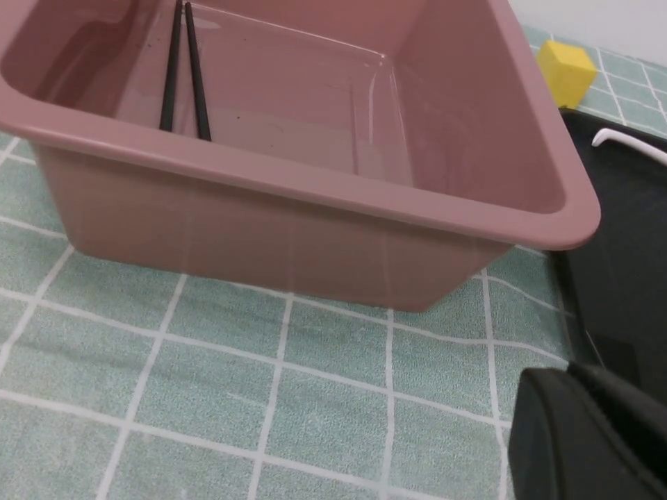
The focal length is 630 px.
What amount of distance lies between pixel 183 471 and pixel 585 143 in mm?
376

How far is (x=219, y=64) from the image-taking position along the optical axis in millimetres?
386

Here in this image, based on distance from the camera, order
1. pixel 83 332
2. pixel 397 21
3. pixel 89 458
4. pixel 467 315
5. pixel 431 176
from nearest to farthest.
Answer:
pixel 89 458, pixel 83 332, pixel 467 315, pixel 431 176, pixel 397 21

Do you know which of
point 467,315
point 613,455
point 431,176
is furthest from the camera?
point 431,176

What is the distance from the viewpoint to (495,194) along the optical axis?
11.30 inches

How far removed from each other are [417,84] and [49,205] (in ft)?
0.784

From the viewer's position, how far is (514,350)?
295 millimetres

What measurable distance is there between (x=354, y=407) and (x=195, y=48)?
25.0 centimetres

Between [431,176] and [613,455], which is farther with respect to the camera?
[431,176]

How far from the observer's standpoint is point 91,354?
0.227 meters

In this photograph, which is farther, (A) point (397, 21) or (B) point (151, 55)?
(A) point (397, 21)

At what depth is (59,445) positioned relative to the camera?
0.202 m

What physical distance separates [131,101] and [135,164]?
0.152 m

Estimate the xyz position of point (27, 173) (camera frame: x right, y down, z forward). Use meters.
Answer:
(-0.136, -0.034, 0.278)

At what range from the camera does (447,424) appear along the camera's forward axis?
0.834 ft

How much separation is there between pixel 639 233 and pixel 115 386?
329 millimetres

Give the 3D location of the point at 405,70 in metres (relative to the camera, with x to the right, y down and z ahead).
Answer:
(0.049, -0.123, 0.432)

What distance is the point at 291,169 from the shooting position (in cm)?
20.0

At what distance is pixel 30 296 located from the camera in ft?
0.773

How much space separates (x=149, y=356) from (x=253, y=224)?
63 mm

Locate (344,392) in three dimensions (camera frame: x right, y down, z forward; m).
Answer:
(0.004, 0.057, 0.250)

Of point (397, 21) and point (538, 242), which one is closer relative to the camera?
point (538, 242)

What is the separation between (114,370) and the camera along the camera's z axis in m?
0.225
